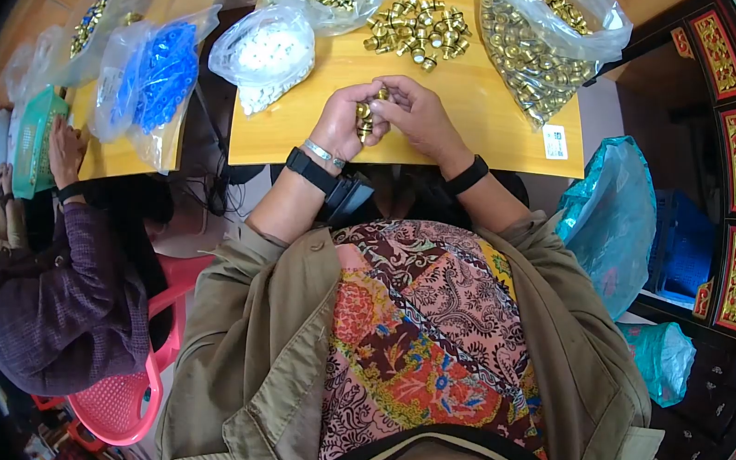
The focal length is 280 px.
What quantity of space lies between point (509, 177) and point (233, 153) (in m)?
0.791

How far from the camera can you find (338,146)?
32.4 cm

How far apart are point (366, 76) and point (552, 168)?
0.338 m

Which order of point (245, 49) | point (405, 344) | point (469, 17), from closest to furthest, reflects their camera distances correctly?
point (405, 344), point (245, 49), point (469, 17)

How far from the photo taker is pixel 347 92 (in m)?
0.303

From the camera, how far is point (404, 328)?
0.197m

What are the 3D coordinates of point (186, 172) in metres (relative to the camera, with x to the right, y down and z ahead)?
(-0.666, -0.199, 0.863)

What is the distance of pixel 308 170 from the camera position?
0.320 meters

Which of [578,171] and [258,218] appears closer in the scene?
[258,218]

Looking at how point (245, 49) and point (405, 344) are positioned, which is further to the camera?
point (245, 49)

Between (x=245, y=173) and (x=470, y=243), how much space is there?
768 mm

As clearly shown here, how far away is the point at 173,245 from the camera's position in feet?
2.619

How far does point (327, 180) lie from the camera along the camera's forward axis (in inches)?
13.13

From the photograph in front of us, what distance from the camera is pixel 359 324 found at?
19.9cm

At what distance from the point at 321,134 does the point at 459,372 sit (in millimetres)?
279

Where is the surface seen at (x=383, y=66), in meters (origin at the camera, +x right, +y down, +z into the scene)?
(0.019, -0.249, 0.379)

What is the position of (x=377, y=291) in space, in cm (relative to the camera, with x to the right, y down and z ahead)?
(0.6, 4.5, 20.7)

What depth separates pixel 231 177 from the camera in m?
0.871

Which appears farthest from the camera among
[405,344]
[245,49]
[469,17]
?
[469,17]

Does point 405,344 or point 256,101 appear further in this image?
point 256,101

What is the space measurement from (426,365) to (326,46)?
0.442 meters

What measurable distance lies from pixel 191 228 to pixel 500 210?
3.120ft

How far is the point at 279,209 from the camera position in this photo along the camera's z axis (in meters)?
0.323
